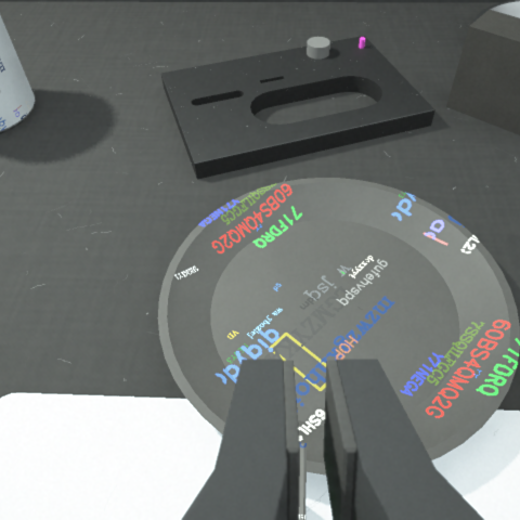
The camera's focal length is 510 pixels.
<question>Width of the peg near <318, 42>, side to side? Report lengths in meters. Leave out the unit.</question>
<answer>0.019</answer>
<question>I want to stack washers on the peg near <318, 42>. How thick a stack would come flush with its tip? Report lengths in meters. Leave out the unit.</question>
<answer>0.009</answer>
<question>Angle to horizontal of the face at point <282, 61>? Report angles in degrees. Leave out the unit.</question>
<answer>0</answer>
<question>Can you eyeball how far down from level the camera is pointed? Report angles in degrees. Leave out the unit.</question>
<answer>50</answer>
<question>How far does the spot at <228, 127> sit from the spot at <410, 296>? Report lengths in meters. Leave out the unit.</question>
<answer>0.174</answer>
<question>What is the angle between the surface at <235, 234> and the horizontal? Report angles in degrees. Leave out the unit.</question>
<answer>29</answer>
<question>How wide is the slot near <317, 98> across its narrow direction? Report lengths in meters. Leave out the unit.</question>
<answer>0.044</answer>
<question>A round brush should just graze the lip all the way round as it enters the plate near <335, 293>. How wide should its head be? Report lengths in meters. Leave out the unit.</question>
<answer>0.170</answer>
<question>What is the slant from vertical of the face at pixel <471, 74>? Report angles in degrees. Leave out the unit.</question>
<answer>0</answer>
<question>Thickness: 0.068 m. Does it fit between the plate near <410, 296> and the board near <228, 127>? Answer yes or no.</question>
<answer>no</answer>
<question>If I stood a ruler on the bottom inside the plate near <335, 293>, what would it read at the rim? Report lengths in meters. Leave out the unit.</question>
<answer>0.012</answer>
